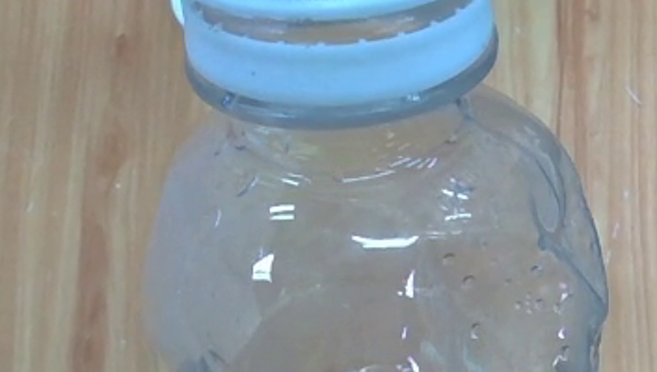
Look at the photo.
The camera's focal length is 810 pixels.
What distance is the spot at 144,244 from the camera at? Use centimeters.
Approximately 35.4 cm

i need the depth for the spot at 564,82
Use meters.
Approximately 0.340 m

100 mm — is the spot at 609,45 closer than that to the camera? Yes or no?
No

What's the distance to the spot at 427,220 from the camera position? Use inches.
Approximately 3.2 in

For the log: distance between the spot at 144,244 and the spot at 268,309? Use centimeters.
Approximately 27.7 cm

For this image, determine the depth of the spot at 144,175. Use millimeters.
Approximately 361 mm

